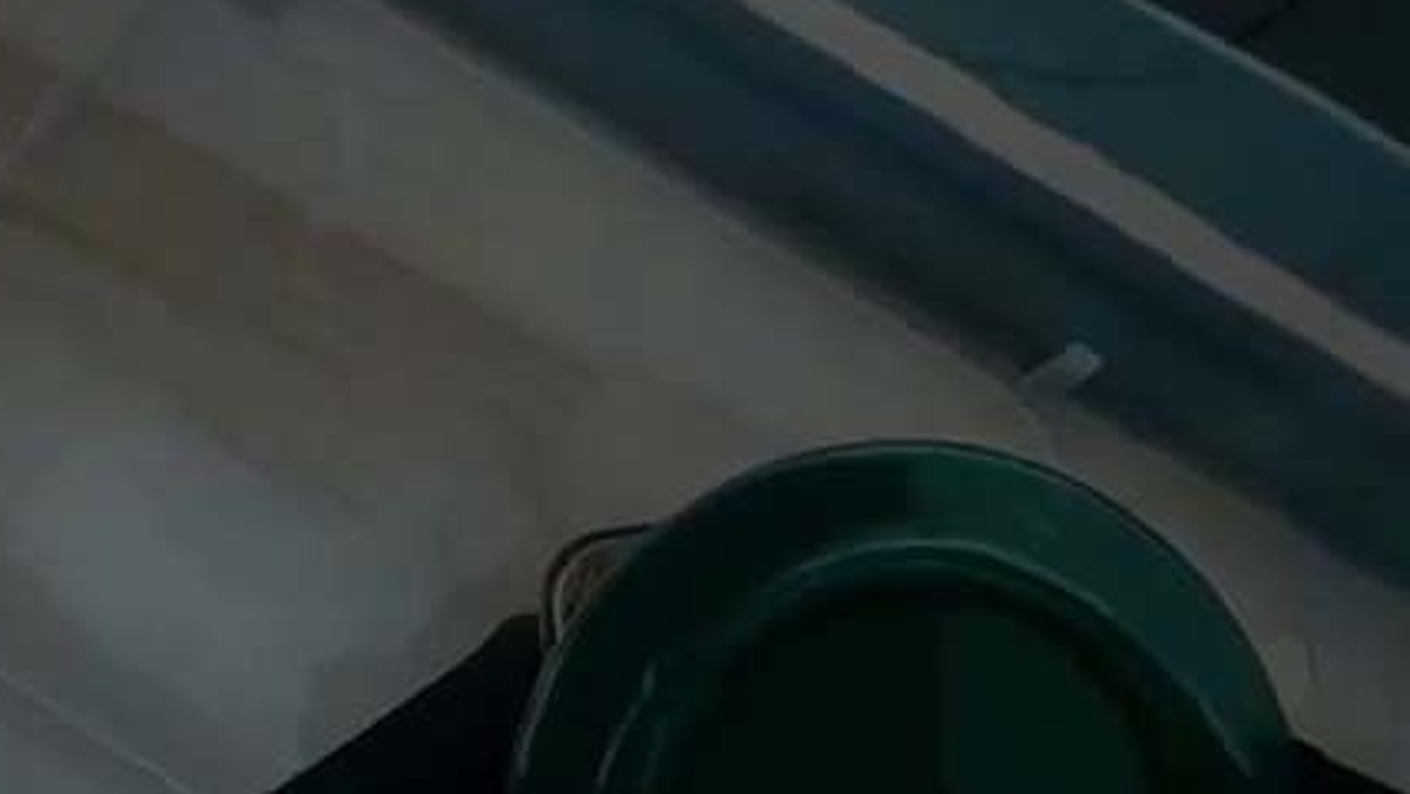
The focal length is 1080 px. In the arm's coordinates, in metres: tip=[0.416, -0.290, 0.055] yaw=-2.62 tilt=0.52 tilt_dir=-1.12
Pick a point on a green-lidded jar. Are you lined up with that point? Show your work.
Green-lidded jar: at (905, 792)
Going straight down, the gripper lands at: (811, 665)
Gap right in the image: about -0.001 m
Gap up in the image: about -0.008 m
Image right, in the arm's axes = (cos(yaw), sin(yaw)) = (cos(-2.62), sin(-2.62)) = (-0.867, -0.498)
Image up, in the arm's axes = (-sin(yaw), cos(yaw)) = (0.498, -0.867)
Move = gap right * image right + gap up * image up = -0.001 * (-0.867, -0.498) + (-0.008) * (0.498, -0.867) = (-0.003, 0.007) m
New position = tip + move = (0.416, -0.290) + (-0.003, 0.007) = (0.413, -0.283) m
Distance to move = sqrt((-0.003)^2 + 0.007^2) = 0.008 m
Lined up (within 0.02 m)? 0.008 < 0.02, so yes
